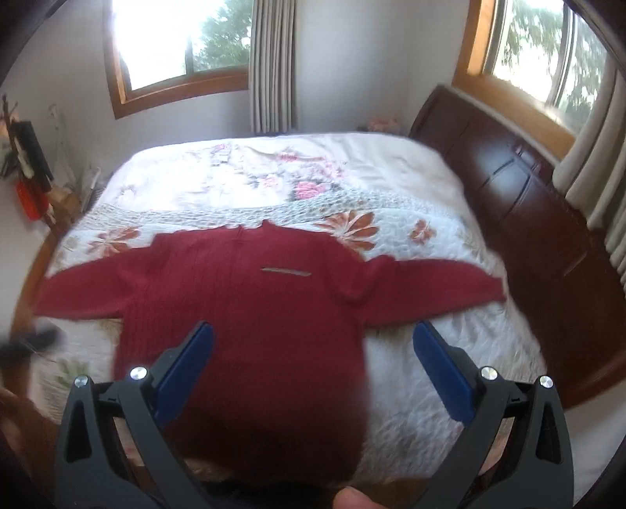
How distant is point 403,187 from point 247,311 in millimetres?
782

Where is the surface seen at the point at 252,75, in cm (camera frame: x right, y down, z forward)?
(-44.2, -128.2, 130.2)

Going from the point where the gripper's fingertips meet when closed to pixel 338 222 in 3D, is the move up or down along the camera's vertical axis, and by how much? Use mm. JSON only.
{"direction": "up", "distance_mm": 117}

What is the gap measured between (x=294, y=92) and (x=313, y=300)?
164.0 centimetres

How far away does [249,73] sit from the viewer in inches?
50.76

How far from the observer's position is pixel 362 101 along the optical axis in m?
1.558

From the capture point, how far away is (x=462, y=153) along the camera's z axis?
92.0 centimetres

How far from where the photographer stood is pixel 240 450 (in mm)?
279

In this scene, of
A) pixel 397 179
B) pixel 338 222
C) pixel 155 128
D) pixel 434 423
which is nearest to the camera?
pixel 434 423

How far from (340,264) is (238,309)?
21.1cm

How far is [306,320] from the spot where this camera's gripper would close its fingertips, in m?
0.265

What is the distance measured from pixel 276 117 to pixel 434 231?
1.569m

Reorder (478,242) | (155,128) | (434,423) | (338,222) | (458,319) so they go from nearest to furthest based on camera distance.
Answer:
1. (434,423)
2. (458,319)
3. (338,222)
4. (478,242)
5. (155,128)

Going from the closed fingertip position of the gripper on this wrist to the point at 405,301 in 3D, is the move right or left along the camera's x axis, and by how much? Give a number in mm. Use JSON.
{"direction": "right", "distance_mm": 183}

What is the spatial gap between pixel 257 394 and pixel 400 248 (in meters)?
0.422

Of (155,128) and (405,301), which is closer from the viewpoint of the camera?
(405,301)

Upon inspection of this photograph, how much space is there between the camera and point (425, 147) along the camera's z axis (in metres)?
1.029

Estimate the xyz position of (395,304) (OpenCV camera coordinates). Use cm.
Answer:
(16.0, 9.5, 45.1)

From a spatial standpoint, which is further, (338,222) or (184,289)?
(338,222)

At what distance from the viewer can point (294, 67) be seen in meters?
1.279

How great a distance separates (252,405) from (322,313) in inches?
7.58

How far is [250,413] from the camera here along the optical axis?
29.0 centimetres

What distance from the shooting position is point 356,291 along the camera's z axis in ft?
1.459

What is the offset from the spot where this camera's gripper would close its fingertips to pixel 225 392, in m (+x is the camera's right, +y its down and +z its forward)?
(-0.132, 0.162, 0.165)

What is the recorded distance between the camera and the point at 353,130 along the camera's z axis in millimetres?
1765

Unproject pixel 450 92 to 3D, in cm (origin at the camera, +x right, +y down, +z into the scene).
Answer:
(77.7, -93.4, 96.5)

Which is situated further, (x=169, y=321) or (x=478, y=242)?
(x=478, y=242)
